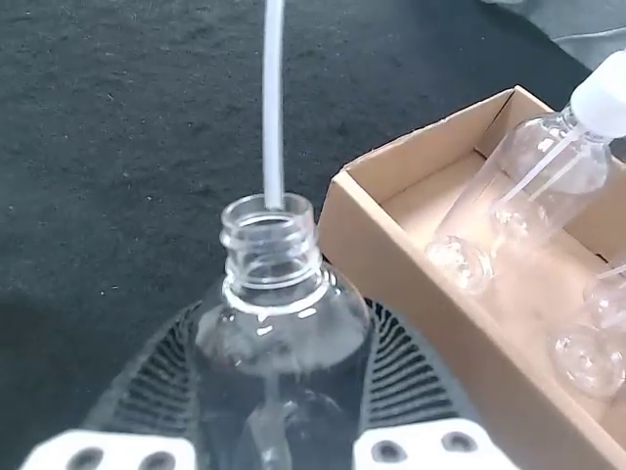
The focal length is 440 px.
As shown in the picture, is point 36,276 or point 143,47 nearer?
point 36,276

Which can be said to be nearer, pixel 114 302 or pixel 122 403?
pixel 122 403

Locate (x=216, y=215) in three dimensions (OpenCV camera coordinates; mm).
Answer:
(-46, -7, 223)

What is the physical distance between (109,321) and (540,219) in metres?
0.180

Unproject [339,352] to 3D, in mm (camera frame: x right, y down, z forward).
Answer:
(7, 28, 101)

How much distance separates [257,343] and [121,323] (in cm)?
11.0

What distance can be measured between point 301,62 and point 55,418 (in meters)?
0.249

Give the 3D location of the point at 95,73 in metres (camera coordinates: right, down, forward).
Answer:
(-0.125, -0.091, 0.262)

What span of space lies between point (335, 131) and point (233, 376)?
202mm

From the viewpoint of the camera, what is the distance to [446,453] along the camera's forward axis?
0.254 ft

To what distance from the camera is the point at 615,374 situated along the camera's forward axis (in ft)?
0.691

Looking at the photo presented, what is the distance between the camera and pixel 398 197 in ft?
0.843

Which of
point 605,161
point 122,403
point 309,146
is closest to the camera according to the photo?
point 122,403

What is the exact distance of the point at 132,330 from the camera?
0.185m

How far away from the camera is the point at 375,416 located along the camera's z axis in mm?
85

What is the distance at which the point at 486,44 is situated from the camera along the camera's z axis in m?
0.365

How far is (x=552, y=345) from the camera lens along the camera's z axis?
0.220 m

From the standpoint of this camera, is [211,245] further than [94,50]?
No

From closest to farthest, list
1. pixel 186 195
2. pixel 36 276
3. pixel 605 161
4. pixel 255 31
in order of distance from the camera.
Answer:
pixel 605 161 → pixel 36 276 → pixel 186 195 → pixel 255 31

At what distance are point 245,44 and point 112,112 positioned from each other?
10.6cm

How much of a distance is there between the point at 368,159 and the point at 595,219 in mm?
147

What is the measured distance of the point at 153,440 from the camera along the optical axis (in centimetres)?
7.7

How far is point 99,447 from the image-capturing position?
0.247 feet
